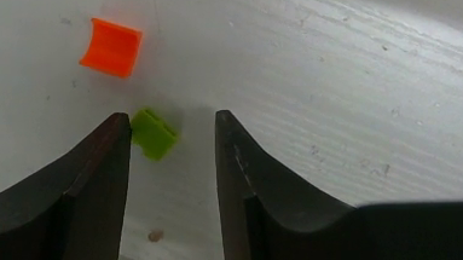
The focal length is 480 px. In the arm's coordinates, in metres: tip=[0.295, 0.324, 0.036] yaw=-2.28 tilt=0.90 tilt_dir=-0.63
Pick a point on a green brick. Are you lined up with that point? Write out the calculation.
Green brick: at (152, 131)
Going straight down, the gripper lands at: (176, 118)
Gap right in the image ≈ -0.007 m
Gap up in the image ≈ -0.004 m
Image right, in the arm's axes = (cos(yaw), sin(yaw)) = (cos(-2.28), sin(-2.28)) = (-0.651, -0.759)
Image up, in the arm's axes = (-sin(yaw), cos(yaw)) = (0.759, -0.651)
Move = gap right × image right + gap up × image up = -0.007 × (-0.651, -0.759) + (-0.004) × (0.759, -0.651) = (0.002, 0.008) m
New position = tip + move = (0.295, 0.324) + (0.002, 0.008) = (0.297, 0.332) m
Distance to move = √(0.002² + 0.008²) = 0.008 m
Lined up (within 0.02 m)? 0.008 < 0.02, so yes
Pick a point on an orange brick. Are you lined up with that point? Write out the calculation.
Orange brick: at (111, 46)
Going straight down, the gripper lands at: (176, 118)
Gap right in the image ≈ -0.020 m
Gap up in the image ≈ 0.025 m
Image right, in the arm's axes = (cos(yaw), sin(yaw)) = (cos(-2.28), sin(-2.28)) = (-0.651, -0.759)
Image up, in the arm's axes = (-sin(yaw), cos(yaw)) = (0.759, -0.651)
Move = gap right × image right + gap up × image up = -0.020 × (-0.651, -0.759) + 0.025 × (0.759, -0.651) = (0.032, -0.001) m
New position = tip + move = (0.295, 0.324) + (0.032, -0.001) = (0.327, 0.323) m
Distance to move = √(0.032² + (-0.001)²) = 0.032 m
Lined up (within 0.02 m)? 0.032 ≥ 0.02, so no
